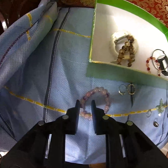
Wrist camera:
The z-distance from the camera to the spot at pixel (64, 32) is 0.141 m.
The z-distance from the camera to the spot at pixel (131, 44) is 0.127 m.
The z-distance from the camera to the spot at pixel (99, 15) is 0.157 m.
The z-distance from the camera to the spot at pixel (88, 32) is 0.151 m.
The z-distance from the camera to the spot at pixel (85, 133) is 0.124 m.
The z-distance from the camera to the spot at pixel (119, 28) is 0.156 m.
